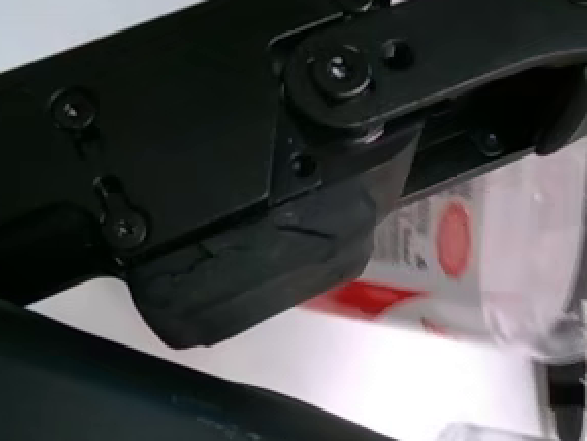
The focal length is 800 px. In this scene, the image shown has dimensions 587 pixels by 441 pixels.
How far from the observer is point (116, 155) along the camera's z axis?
0.241 ft

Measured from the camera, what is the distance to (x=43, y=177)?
72mm

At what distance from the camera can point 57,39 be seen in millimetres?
202

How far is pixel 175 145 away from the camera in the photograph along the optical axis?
0.074m

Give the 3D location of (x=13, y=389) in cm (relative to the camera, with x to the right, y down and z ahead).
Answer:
(-1.9, 1.2, 5.8)

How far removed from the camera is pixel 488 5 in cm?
7.8

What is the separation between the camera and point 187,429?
0.066 metres

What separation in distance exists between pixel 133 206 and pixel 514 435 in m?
0.347

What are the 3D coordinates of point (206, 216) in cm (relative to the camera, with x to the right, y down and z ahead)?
(-0.8, 0.0, 7.3)

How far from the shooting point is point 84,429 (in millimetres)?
60

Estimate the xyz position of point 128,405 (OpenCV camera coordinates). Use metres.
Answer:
(-0.012, 0.014, 0.063)

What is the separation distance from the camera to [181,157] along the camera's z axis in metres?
0.074

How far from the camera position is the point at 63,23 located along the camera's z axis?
202 millimetres
